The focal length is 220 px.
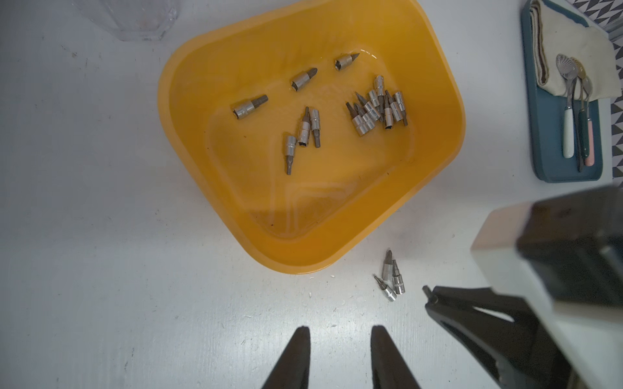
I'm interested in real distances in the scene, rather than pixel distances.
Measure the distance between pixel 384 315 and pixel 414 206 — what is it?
0.132 m

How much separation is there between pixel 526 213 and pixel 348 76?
0.222 meters

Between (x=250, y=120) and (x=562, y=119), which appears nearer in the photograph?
(x=250, y=120)

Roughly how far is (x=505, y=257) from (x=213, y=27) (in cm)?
27.5

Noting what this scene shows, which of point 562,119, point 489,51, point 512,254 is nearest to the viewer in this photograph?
point 512,254

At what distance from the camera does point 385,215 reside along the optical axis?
7.15 inches

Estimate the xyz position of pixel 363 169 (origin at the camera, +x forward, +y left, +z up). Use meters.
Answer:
(0.255, -0.049, 0.036)

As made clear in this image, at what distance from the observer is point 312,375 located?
8.85 inches

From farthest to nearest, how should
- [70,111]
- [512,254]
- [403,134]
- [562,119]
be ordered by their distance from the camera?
[562,119] > [403,134] > [70,111] > [512,254]

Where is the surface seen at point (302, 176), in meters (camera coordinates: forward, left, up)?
(0.227, 0.020, 0.024)

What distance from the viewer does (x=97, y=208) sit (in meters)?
0.167

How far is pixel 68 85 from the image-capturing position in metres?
0.164

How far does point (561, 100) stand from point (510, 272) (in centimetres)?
52.5

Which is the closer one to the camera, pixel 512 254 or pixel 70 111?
pixel 512 254

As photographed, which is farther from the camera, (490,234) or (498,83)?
(498,83)

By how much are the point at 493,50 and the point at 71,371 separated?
0.631m

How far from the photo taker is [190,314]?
0.187 m

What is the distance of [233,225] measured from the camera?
0.470 feet

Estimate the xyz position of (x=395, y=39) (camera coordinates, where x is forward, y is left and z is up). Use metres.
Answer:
(0.236, -0.079, 0.165)

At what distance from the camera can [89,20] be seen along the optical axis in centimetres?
17.0

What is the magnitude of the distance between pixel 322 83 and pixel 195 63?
0.134 m

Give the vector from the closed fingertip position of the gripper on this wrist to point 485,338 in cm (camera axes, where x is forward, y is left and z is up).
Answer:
(4.1, -10.2, -3.0)

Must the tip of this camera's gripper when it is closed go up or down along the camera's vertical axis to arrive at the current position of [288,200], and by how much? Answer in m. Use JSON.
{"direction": "up", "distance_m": 0.052}

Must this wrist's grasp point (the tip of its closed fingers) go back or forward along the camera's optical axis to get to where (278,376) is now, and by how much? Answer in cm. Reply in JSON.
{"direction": "back", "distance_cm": 3.2}

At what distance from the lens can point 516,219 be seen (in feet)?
0.310

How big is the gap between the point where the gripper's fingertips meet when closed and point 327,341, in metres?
0.164

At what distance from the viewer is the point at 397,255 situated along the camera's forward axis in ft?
0.892
